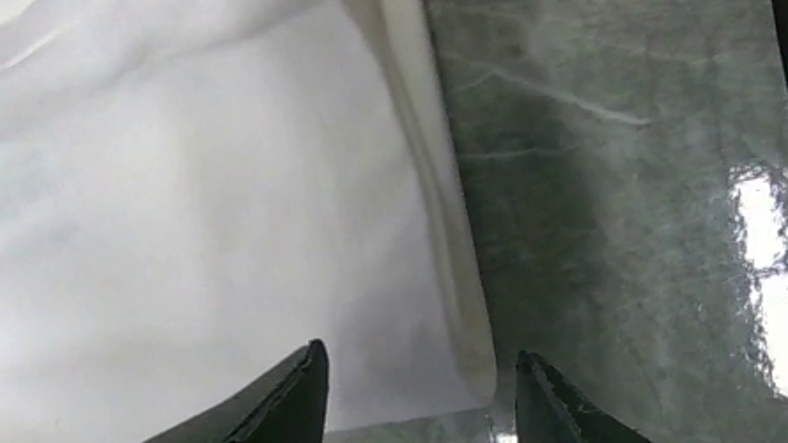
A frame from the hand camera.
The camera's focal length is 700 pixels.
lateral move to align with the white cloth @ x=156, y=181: Left: 7.3 cm.
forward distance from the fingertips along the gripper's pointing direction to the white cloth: 5.7 cm.
